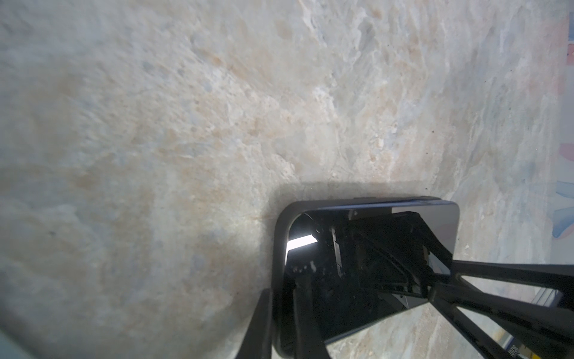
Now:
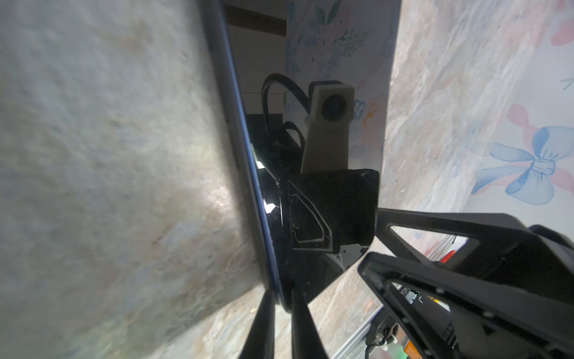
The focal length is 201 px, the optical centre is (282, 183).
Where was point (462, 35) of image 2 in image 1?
[479, 128]
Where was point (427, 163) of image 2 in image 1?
[483, 220]
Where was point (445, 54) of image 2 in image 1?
[470, 144]
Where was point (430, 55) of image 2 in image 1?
[459, 150]
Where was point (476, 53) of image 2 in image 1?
[497, 131]
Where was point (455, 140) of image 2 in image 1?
[506, 194]
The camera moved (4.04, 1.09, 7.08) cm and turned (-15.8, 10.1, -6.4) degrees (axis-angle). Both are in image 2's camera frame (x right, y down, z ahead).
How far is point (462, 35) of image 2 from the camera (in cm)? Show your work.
Same point in image 1: (479, 128)
Lens distortion: small, but non-square pixels can throw off triangulation
Depth by eye ≈ 14.5 cm
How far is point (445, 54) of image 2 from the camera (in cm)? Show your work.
Same point in image 1: (470, 144)
Lens distortion: small, but non-square pixels can throw off triangulation
Depth by eye ≈ 14.0 cm
